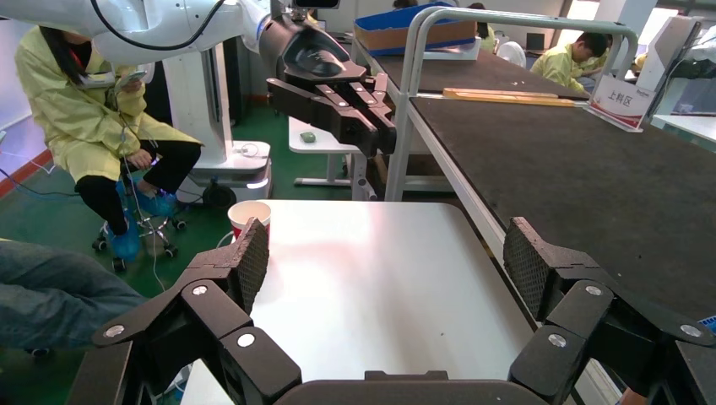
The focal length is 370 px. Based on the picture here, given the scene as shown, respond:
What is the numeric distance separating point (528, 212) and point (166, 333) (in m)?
0.611

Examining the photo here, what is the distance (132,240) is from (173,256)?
0.811ft

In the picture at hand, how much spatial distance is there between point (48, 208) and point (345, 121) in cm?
293.1

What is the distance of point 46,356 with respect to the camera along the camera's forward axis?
1.471m

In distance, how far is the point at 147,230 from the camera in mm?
2182

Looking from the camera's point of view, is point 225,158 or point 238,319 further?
point 225,158

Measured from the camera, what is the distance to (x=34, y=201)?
2.478 meters

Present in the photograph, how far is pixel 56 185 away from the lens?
8.705 ft

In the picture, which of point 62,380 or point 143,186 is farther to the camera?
point 143,186

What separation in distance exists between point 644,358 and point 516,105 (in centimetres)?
117.5

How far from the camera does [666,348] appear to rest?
0.280 feet

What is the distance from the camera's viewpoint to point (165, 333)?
92 mm

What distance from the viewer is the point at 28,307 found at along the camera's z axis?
47.17 inches

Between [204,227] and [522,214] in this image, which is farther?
[204,227]

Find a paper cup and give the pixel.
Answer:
(248, 213)

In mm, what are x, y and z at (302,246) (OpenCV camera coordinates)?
(-135, 94, 863)

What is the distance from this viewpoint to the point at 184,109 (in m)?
2.203

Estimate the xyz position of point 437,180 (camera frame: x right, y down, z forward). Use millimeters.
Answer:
(296, -98, 1409)
